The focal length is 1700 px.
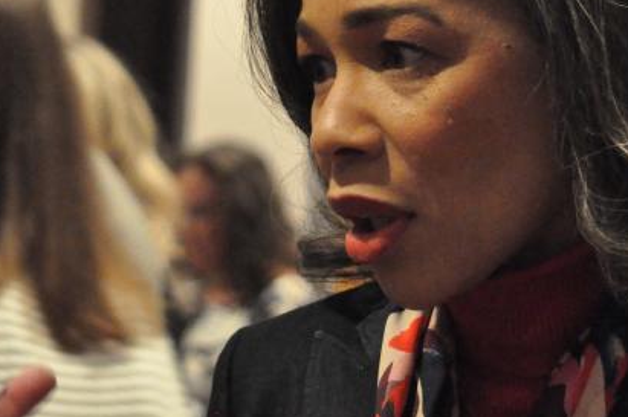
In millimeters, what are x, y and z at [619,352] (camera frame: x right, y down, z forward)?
(259, 122, 1448)

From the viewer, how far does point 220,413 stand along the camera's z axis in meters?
1.61

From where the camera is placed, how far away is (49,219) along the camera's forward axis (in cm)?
242

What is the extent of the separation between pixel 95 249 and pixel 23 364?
0.22 meters

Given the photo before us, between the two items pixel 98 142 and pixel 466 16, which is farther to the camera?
pixel 98 142

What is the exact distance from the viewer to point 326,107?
143 centimetres

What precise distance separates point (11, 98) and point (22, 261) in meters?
0.25

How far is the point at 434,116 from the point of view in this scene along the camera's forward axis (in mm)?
1389

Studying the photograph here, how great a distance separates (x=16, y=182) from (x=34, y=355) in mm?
256

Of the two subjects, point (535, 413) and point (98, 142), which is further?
point (98, 142)

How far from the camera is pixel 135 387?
248 centimetres

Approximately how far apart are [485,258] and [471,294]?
0.07 m

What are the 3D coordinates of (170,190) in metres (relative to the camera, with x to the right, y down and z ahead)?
(-0.35, -0.05, 4.15)

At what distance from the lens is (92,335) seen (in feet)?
7.96

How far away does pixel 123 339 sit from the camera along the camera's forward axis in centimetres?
247

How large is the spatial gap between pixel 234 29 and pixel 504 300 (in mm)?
3471

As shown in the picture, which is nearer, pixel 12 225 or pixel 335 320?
pixel 335 320

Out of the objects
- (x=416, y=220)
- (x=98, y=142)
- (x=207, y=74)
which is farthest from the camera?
(x=207, y=74)

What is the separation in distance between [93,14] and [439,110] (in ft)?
13.1

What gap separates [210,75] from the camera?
4978 millimetres

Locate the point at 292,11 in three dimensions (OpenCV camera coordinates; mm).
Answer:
(-20, -187, 1605)

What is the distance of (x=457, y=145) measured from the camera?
1.40 m

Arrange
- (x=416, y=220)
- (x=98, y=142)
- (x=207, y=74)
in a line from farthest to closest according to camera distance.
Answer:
(x=207, y=74), (x=98, y=142), (x=416, y=220)
